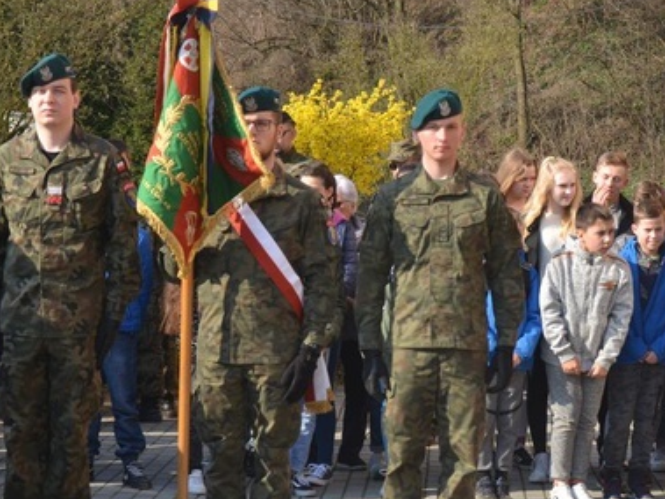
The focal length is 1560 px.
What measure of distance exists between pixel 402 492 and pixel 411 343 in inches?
24.9

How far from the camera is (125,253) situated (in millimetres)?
6636

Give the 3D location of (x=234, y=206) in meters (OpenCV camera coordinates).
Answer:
(-0.41, -0.18, 6.58)

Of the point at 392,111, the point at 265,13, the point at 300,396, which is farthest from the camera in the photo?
the point at 265,13

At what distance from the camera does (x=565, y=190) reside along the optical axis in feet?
29.5

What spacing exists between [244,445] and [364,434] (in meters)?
3.19

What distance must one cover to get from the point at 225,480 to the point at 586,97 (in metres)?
27.8

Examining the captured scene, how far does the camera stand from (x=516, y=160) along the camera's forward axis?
903 centimetres

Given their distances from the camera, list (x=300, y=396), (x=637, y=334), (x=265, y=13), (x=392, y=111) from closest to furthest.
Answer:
(x=300, y=396) < (x=637, y=334) < (x=392, y=111) < (x=265, y=13)

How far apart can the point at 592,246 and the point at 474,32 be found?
2379 cm

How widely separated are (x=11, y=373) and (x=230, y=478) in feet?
3.37

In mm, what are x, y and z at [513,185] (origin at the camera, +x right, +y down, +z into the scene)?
(1045, -371, 9016)

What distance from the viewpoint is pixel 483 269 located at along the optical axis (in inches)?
265

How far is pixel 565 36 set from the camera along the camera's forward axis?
33835 millimetres

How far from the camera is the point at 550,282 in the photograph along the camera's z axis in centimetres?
867

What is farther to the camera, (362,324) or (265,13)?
(265,13)

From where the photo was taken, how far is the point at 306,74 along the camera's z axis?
37.0 metres

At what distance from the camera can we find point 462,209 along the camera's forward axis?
6625 millimetres

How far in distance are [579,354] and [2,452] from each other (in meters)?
3.98

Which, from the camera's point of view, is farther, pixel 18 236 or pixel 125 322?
pixel 125 322

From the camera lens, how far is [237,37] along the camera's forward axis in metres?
36.7

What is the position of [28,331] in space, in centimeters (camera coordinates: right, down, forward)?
(-127, 34, 661)
